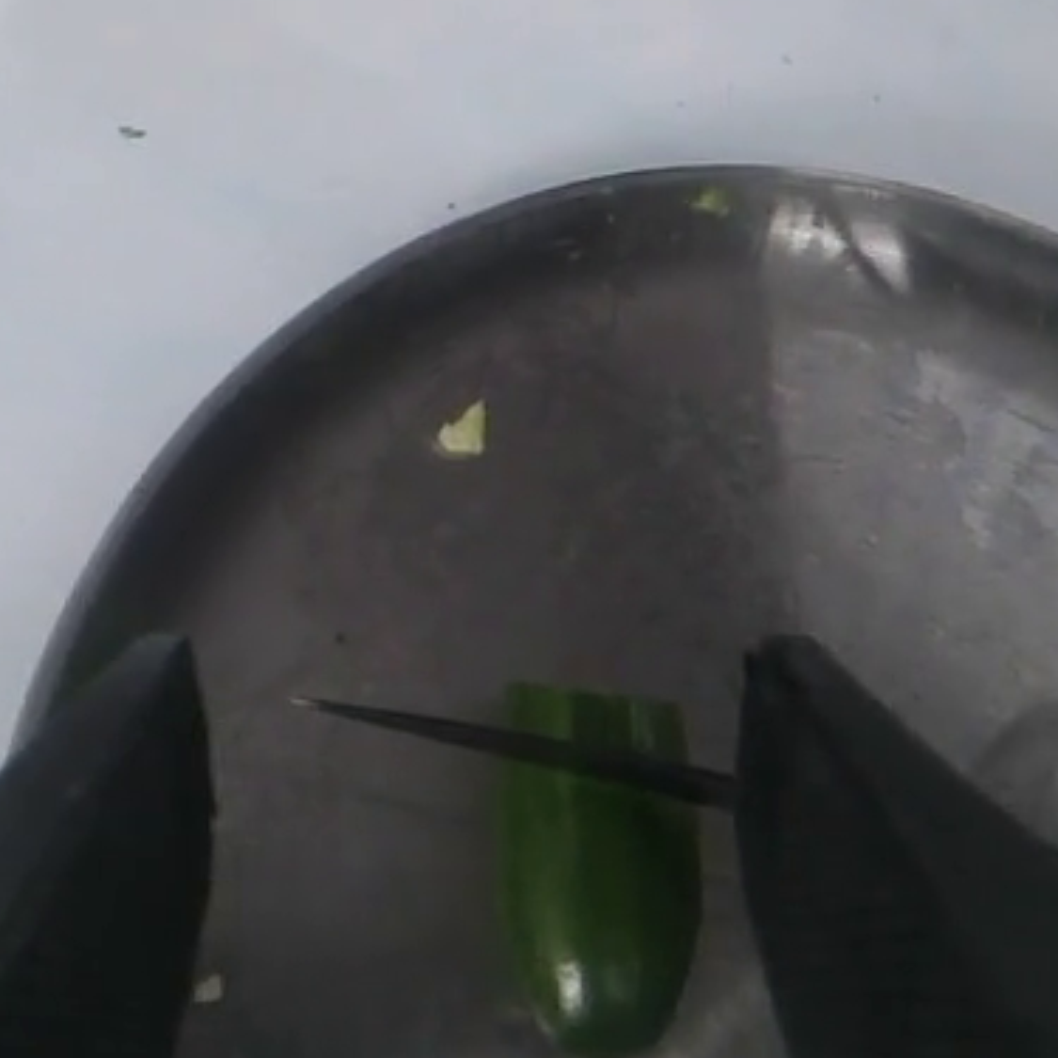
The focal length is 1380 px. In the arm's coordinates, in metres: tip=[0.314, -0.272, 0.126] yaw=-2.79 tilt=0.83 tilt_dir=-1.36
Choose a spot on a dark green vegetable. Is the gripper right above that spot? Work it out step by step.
Dark green vegetable: pixel (602, 867)
Spot straight below the gripper: (360, 880)
Error right in the image ~ 0.033 m
Error up in the image ~ 0.001 m
Image right, in the arm's axes = (cos(yaw), sin(yaw)) = (cos(-2.79), sin(-2.79)) = (-0.939, -0.344)
Image up, in the arm's axes = (-sin(yaw), cos(yaw)) = (0.344, -0.939)
Move = error right * image right + error up * image up = 0.033 * (-0.939, -0.344) + 0.001 * (0.344, -0.939) = (-0.031, -0.012) m
Goal = tip + move = (0.314, -0.272) + (-0.031, -0.012) = (0.283, -0.284) m
Length of the move = sqrt((-0.031)**2 + (-0.012)**2) = 0.033 m
Lined up (within 0.02 m)? 0.033 >= 0.02, so no
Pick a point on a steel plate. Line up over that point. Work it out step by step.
Steel plate: pixel (971, 433)
Spot straight below the gripper: (360, 880)
Error right in the image ~ 0.112 m
Error up in the image ~ 0.081 m
Image right, in the arm's axes = (cos(yaw), sin(yaw)) = (cos(-2.79), sin(-2.79)) = (-0.939, -0.344)
Image up, in the arm's axes = (-sin(yaw), cos(yaw)) = (0.344, -0.939)
Move = error right * image right + error up * image up = 0.112 * (-0.939, -0.344) + 0.081 * (0.344, -0.939) = (-0.077, -0.115) m
Goal = tip + move = (0.314, -0.272) + (-0.077, -0.115) = (0.237, -0.387) m
Length of the move = sqrt((-0.077)**2 + (-0.115)**2) = 0.138 m
Lined up before the move (within 0.02 m)? 0.138 >= 0.02, so no
